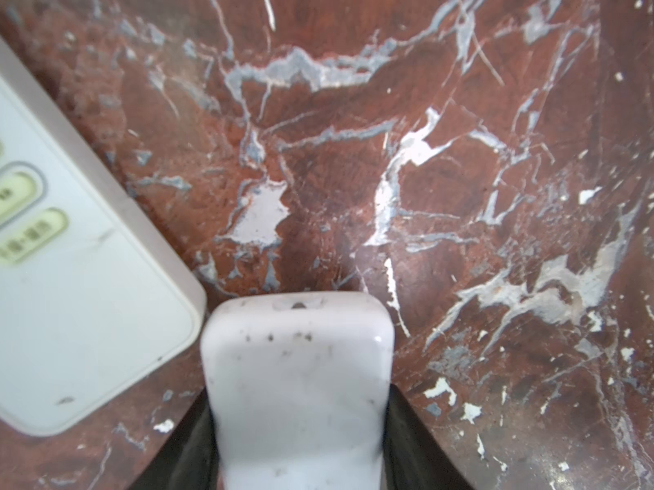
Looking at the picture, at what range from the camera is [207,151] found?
2.84 inches

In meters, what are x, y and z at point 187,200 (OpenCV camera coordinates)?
(-0.039, -0.012, 0.074)

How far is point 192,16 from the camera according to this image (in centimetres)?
6.3

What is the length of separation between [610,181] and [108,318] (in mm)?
168

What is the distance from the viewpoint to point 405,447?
0.243ft

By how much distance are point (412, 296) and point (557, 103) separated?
0.246 feet

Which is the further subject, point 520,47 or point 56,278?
point 520,47

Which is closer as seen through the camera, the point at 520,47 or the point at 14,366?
the point at 14,366

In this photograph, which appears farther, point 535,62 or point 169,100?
point 535,62

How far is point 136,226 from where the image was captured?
62 mm

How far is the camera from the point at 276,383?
0.074 metres

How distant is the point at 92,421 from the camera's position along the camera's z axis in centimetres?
8.5

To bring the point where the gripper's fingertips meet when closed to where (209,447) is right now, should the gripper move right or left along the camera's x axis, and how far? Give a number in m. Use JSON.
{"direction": "left", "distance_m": 0.025}

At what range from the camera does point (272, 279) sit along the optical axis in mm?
87

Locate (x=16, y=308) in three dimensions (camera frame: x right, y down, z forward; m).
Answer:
(-0.071, 0.013, 0.057)

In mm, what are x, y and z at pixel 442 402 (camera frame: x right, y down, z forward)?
(49, 63, 123)

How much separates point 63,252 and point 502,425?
0.180 m

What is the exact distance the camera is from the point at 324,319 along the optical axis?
7.3 centimetres

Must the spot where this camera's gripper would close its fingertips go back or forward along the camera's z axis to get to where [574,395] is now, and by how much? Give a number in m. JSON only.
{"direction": "forward", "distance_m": 0.050}

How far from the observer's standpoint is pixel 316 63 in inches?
2.88

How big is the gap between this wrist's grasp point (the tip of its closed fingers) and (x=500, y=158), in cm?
10.1

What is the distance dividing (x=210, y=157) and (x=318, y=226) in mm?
36

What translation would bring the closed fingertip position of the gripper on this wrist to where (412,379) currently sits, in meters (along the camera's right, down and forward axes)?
(0.042, 0.000, 0.021)

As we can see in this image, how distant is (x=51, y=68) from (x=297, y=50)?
0.059m

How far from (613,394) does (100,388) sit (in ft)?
0.727
